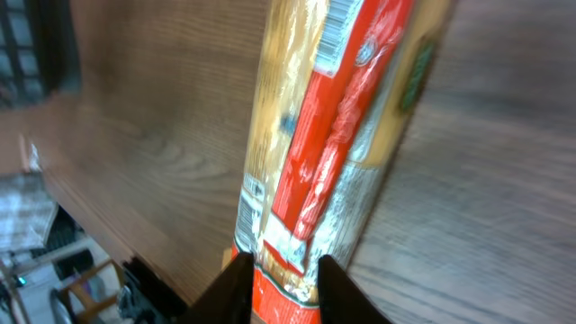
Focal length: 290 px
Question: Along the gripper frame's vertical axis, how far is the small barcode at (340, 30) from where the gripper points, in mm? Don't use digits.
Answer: up by seventy millimetres

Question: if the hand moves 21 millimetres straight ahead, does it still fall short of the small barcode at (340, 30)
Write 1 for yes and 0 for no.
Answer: 1

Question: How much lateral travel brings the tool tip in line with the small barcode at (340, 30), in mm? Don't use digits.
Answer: right by twenty-one millimetres

